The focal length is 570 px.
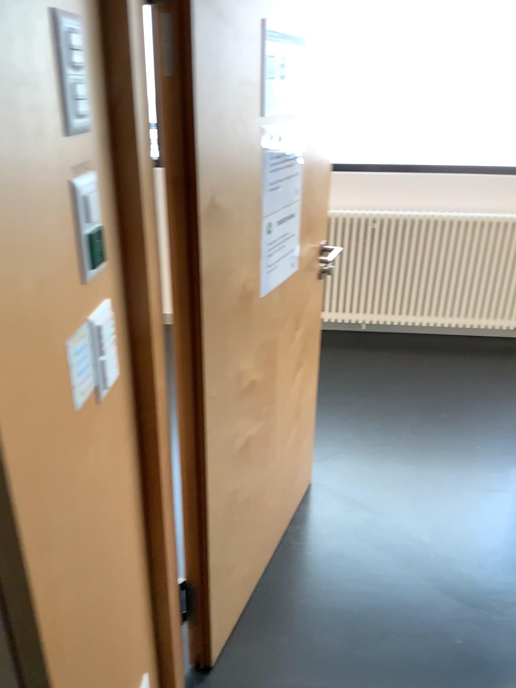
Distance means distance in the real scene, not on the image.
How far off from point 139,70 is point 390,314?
121 inches

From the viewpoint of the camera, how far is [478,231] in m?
3.52

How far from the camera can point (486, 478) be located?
2.48 metres

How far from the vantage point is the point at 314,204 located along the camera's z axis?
1.81 meters

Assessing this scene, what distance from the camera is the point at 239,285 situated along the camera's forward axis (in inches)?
55.3

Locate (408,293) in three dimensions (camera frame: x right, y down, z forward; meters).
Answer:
(0.99, -0.28, 3.73)

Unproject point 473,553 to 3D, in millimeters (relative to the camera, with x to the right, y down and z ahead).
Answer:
(789, 793, 2086)

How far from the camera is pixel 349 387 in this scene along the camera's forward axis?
3211 millimetres

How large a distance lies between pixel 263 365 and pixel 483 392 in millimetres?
1985

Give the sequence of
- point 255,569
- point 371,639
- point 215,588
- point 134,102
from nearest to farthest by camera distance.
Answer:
point 134,102
point 215,588
point 371,639
point 255,569

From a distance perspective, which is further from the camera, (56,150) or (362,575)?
(362,575)

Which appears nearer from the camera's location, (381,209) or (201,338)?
(201,338)

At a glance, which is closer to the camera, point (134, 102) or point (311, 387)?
point (134, 102)

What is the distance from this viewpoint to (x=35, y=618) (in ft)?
2.40

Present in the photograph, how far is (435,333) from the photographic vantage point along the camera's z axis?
3812mm

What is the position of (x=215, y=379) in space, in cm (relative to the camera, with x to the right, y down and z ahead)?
(-10, 10, 138)

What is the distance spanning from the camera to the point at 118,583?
3.48ft

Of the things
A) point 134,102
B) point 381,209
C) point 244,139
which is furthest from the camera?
point 381,209

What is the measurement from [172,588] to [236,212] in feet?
3.00

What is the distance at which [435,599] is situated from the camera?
1.90 m

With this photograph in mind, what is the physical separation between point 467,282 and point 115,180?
313 cm

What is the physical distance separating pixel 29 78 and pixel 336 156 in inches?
55.9

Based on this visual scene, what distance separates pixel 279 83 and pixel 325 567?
1.57 m
